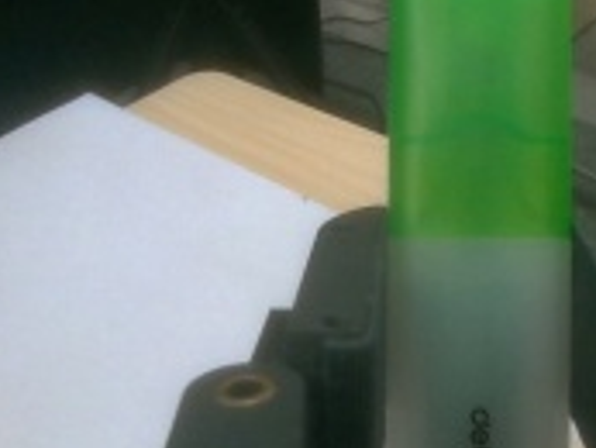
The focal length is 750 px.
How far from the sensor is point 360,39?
2.008 metres

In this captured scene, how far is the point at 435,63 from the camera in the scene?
0.254 ft

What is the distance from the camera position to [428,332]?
7.8cm

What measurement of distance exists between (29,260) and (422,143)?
356mm

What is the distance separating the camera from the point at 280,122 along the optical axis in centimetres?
52.0

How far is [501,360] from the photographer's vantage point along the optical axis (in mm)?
77

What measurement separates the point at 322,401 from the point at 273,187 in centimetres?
36.4

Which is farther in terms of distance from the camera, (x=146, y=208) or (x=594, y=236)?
(x=146, y=208)

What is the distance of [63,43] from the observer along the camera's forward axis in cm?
112.5

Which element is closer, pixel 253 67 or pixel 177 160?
pixel 177 160

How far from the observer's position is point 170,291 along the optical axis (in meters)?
0.374

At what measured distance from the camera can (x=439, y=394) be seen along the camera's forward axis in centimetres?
7.8

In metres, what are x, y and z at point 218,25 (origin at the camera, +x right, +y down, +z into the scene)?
(-0.135, -0.352, 1.361)

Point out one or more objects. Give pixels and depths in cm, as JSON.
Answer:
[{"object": "highlighter", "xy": [480, 373], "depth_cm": 7.7}]

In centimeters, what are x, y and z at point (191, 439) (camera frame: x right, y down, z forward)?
(-0.8, 1.7, 6.2)

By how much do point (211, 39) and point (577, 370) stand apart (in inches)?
52.66

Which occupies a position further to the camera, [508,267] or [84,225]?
[84,225]
